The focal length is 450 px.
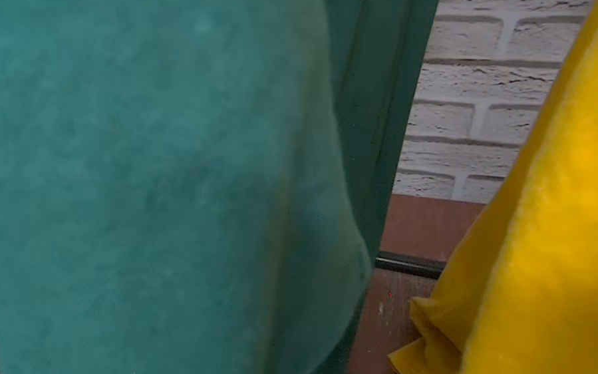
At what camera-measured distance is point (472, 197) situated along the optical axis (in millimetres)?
662

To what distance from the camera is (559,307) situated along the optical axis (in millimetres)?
110

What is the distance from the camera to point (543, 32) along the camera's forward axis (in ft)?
1.815

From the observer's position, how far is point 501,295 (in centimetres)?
11.9

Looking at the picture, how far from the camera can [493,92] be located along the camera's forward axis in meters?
0.588

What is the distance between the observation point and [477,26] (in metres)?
0.554

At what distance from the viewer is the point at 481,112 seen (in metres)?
0.601

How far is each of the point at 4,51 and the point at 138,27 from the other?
0.053 feet

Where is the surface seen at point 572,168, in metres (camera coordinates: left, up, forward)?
(-0.054, 0.003, 0.103)

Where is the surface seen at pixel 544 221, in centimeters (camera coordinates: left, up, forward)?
(-5.2, -0.8, 10.8)

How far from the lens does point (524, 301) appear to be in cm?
11.4

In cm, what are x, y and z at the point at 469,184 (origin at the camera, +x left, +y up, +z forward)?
(-21.9, 0.1, 65.1)

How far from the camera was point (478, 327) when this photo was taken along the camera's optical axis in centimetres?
12.7
